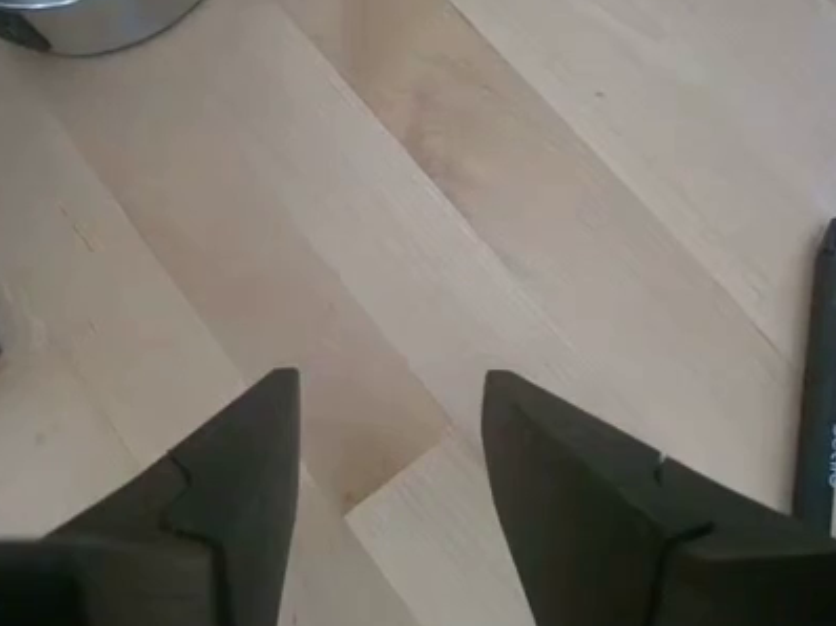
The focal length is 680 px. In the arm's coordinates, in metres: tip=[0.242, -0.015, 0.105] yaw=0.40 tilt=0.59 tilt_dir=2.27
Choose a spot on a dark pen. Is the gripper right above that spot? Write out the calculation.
Dark pen: at (822, 370)
Going straight down, the gripper lands at: (442, 420)
Error right in the image ≈ 0.112 m
Error up in the image ≈ 0.014 m
Image right, in the arm's axes = (cos(yaw), sin(yaw)) = (cos(0.40), sin(0.40)) = (0.921, 0.389)
Image up, in the arm's axes = (-sin(yaw), cos(yaw)) = (-0.389, 0.921)
Move = error right × image right + error up × image up = 0.112 × (0.921, 0.389) + 0.014 × (-0.389, 0.921) = (0.098, 0.056) m
Goal = tip + move = (0.242, -0.015) + (0.098, 0.056) = (0.340, 0.041) m
Distance to move = √(0.098² + 0.056²) = 0.113 m
Lined up (within 0.02 m)? 0.113 ≥ 0.02, so no
